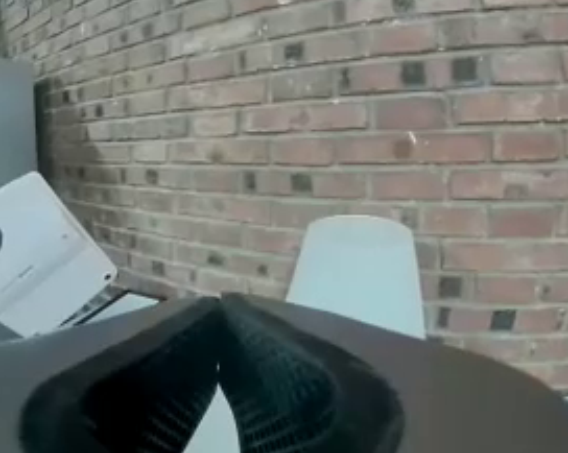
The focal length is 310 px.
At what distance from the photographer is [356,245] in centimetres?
41.0

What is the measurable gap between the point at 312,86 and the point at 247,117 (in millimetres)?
139

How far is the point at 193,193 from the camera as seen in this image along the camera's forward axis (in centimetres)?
66.8

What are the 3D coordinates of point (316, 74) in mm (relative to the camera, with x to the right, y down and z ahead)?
(63, -257, 504)

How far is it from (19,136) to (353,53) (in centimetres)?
92.9

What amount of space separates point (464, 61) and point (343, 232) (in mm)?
323

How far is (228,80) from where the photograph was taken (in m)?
0.56

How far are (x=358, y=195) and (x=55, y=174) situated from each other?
3.017 ft

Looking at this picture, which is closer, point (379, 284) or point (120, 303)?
point (379, 284)

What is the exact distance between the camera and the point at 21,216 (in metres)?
0.21

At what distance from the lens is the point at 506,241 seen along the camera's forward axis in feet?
1.61

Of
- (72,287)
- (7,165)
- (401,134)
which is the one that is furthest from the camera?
(7,165)

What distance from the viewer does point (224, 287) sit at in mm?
711

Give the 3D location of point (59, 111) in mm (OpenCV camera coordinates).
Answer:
(-689, -325, 773)

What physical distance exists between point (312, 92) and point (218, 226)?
0.34m

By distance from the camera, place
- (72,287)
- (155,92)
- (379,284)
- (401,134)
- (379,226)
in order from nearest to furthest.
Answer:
(72,287), (379,284), (379,226), (401,134), (155,92)

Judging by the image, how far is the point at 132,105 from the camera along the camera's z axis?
66.2cm

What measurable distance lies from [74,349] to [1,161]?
97.9 cm

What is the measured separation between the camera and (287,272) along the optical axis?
643 millimetres

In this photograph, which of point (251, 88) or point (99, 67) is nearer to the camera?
point (251, 88)

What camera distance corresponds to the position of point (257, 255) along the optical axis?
2.152ft

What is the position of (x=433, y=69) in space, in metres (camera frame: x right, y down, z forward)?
(0.244, -0.230, 0.444)

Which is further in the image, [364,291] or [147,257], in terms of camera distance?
[147,257]
